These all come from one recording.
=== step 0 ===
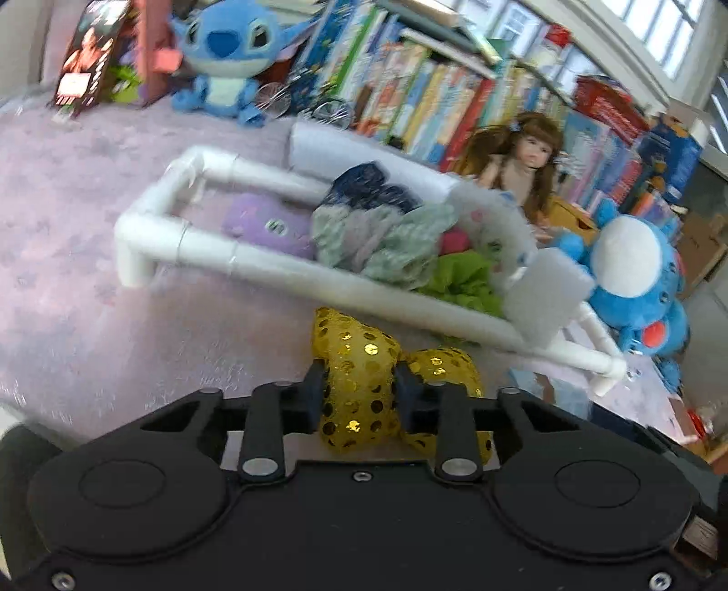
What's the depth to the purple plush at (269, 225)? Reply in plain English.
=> The purple plush at (269, 225) has a depth from the camera of 0.222 meters.
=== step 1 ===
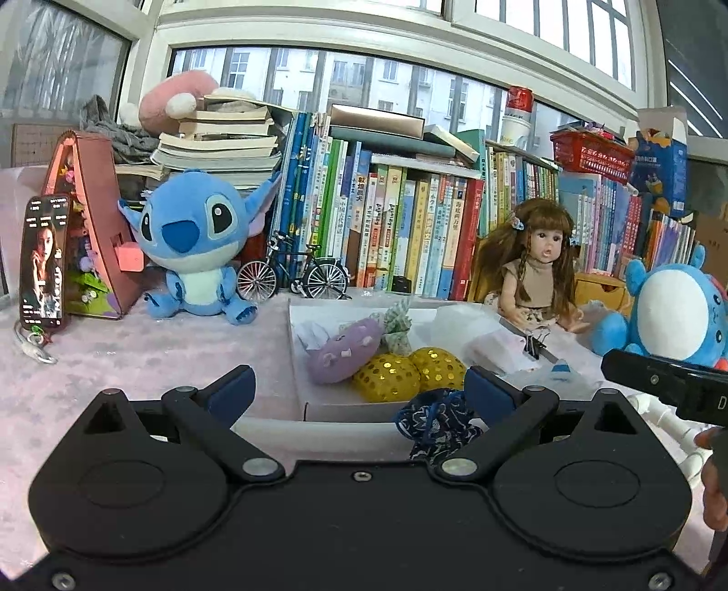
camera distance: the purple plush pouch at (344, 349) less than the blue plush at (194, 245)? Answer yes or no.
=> yes
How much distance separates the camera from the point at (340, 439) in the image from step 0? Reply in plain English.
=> From where the picture was taken, the point at (340, 439) in the image from step 0 is about 0.129 meters away.
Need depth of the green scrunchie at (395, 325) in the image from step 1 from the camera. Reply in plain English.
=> The distance between the camera and the green scrunchie at (395, 325) in the image from step 1 comes out to 0.371 meters.
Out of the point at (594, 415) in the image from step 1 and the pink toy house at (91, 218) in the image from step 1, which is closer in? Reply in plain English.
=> When the point at (594, 415) in the image from step 1 and the pink toy house at (91, 218) in the image from step 1 are compared by distance to the camera, the closer is the point at (594, 415) in the image from step 1.
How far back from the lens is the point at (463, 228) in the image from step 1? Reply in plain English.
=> Measured from the camera, the point at (463, 228) in the image from step 1 is 0.602 meters away.
